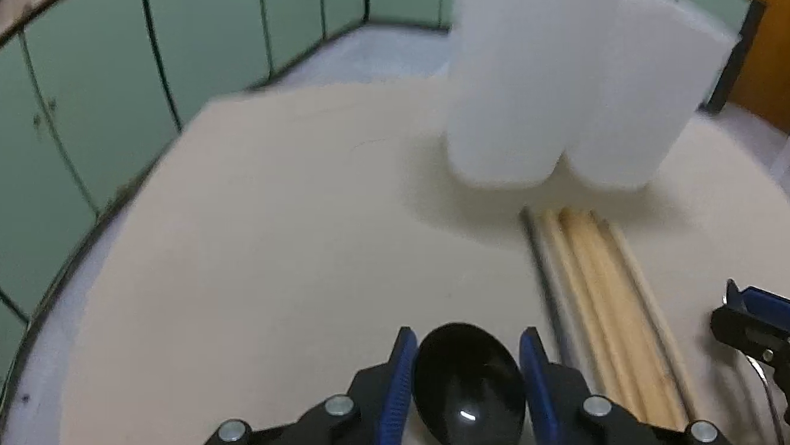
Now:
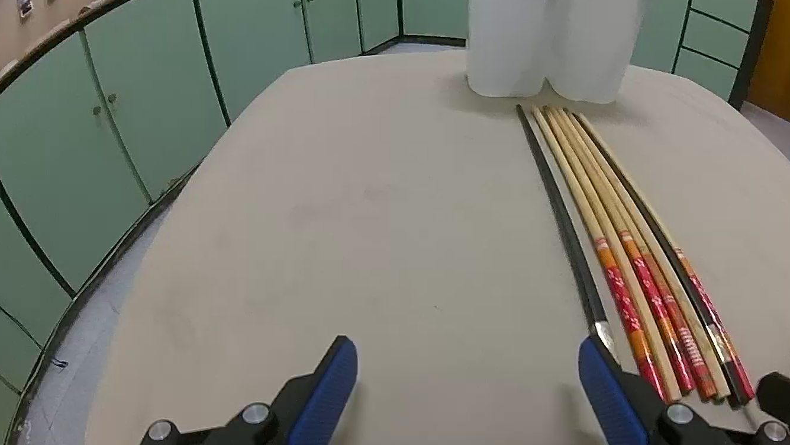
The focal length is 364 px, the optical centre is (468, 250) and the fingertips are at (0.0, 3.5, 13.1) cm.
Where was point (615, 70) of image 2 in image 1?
[661, 145]
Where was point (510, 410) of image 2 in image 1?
out of view
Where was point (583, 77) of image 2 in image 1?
[619, 156]
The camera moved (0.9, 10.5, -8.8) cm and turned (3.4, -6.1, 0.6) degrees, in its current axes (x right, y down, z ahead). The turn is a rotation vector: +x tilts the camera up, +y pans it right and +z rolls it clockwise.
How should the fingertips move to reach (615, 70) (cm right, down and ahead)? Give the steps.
Match in image 1: (661, 145)
Lens distortion: large, but it mostly cancels out here
With the camera's turn undone = (661, 145) rotated by (-3.4, 6.1, -0.6) degrees = (709, 160)
Parallax in x = 709 − 615 = 94 px
Pixels from centre = 709 − 468 = 241 px
Depth = (focal length × move right − pixels from centre × move ahead) ÷ parallax = (364 × 0.9 − 241 × (-8.8)) ÷ 94 = (327.6 − (-2120.8)) ÷ 94 = 2448.4 ÷ 94 = 26.0 cm
Right of the camera ≈ 12.4 cm
Down from the camera ≈ -15.0 cm
Offset = (right, down, depth) − fingertips = (12.4, -15.0, 26.0) − (0.0, 3.5, 13.1) = (12.4, -18.5, 12.9) cm
Would closing now pinch that exact spot? no
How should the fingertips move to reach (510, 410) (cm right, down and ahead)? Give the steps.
Match in image 1: out of view, so can't triangulate
Estimated depth ≈ 12.1 cm
Right of the camera ≈ 1.5 cm
Down from the camera ≈ 5.7 cm
Offset = (right, down, depth) − fingertips = (1.5, 5.7, 12.1) − (0.0, 3.5, 13.1) = (1.5, 2.2, -1.0) cm
Would closing now pinch that exact spot? no
